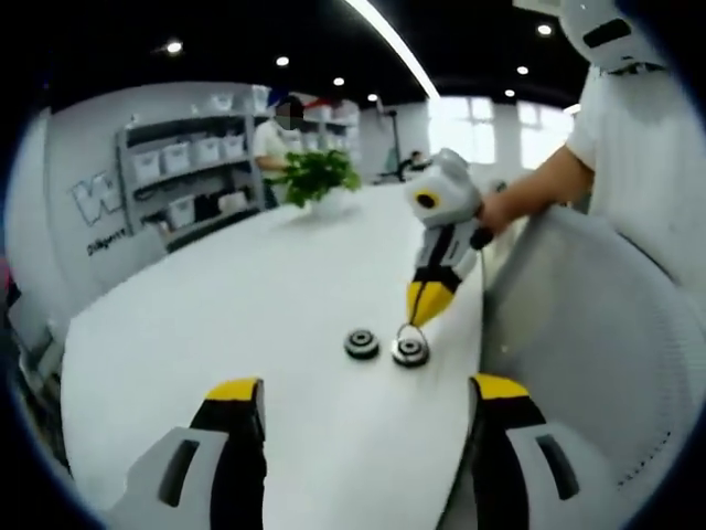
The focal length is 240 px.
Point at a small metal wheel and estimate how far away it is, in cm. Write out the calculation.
Position in the image: (361, 345)
Edges: (344, 344), (378, 344)
Span in the image = 378 − 344 = 34 px
Physical span ≈ 4.1 cm
Depth = focal length × physical span ÷ span in the image = 240 × 4.1 ÷ 34 = 28.9 cm
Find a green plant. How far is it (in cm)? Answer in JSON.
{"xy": [312, 173], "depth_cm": 81.8}
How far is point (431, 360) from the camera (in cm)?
25.9
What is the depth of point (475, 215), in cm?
24.4
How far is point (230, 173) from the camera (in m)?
2.42
